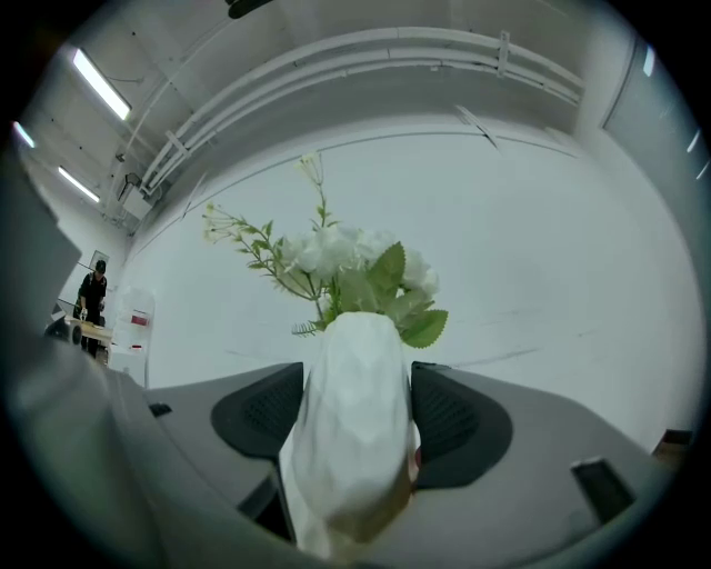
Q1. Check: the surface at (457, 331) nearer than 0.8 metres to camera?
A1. Yes.

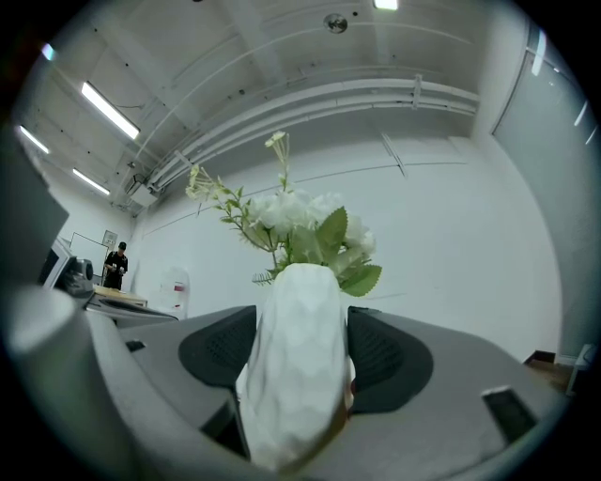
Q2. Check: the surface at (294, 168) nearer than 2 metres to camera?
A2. Yes.

